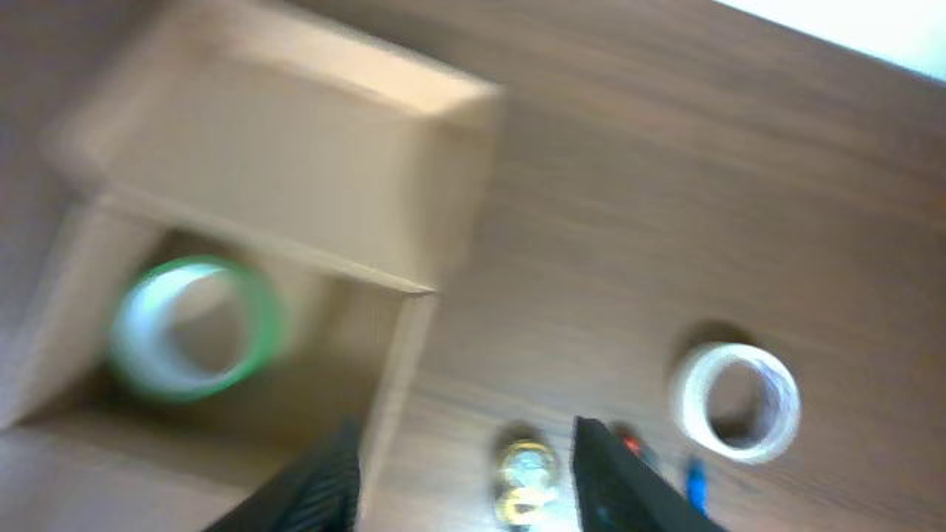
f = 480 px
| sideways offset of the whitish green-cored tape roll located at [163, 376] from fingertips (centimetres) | 20.6 left |
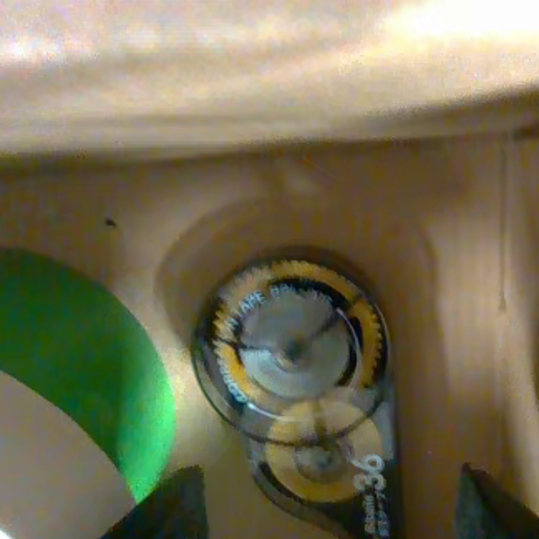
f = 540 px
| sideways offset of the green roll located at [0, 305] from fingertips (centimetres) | 6.8 left |
